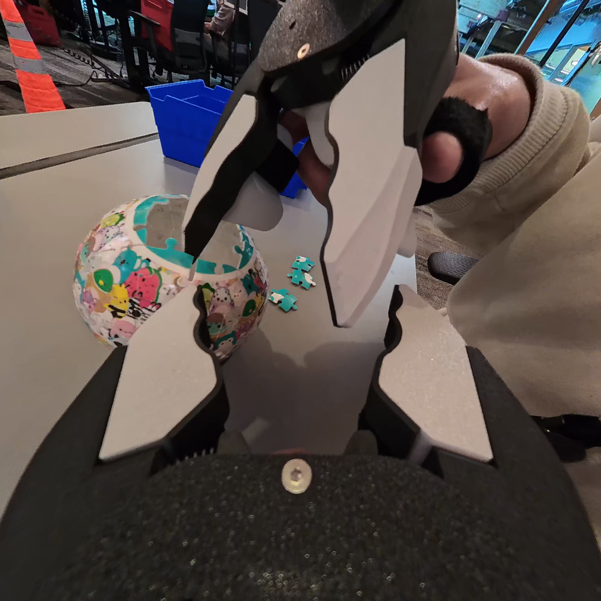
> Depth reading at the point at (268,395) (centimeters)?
22.5 centimeters.
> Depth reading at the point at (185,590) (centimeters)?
3.7 centimeters.
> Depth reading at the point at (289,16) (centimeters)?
11.6 centimeters.
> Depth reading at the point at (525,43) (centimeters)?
441.6 centimeters.
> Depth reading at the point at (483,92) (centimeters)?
12.5 centimeters.
